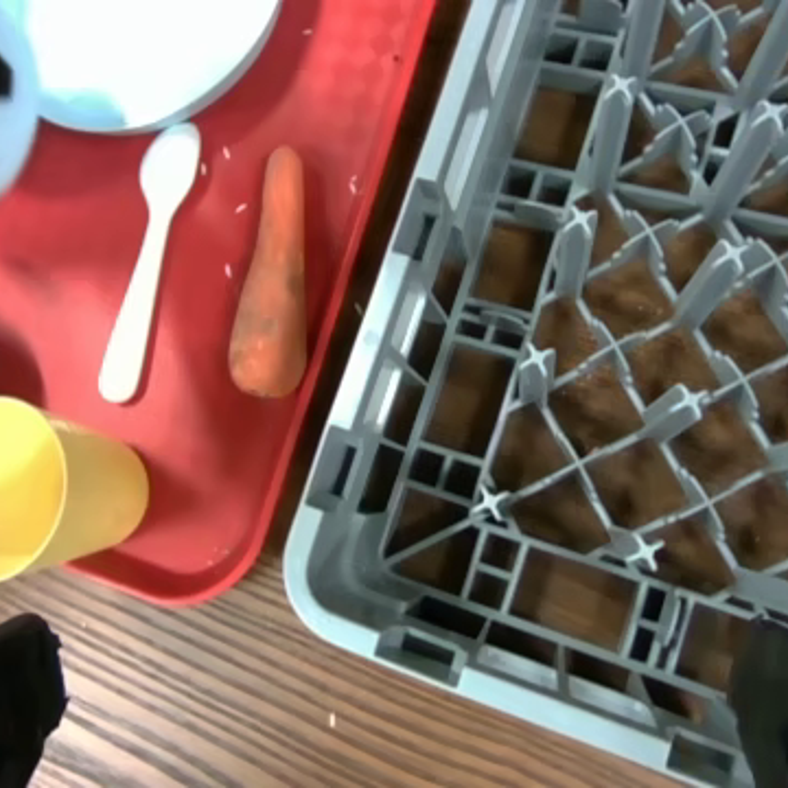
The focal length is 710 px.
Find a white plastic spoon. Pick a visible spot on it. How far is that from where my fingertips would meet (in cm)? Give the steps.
Where the fingertips would meet: pixel (391, 652), depth ≈ 9.5 cm
White plastic spoon: pixel (174, 152), depth ≈ 38.6 cm
Forward = object depth - fingertip depth = 38.6 - 9.5 = 29.1 cm
Right of the fingertips ≈ -11.9 cm
Down from the fingertips ≈ -16.6 cm
Distance = sqrt(forward^2 + right^2 + down^2) = sqrt(29.1^2 + (-11.9)^2 + (-16.6)^2) = 35.6 cm
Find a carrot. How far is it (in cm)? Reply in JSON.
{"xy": [272, 316], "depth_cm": 33.3}
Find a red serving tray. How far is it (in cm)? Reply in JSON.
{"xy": [22, 261], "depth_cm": 40.3}
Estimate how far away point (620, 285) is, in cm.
33.4
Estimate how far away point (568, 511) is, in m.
0.318
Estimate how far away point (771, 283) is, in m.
0.306
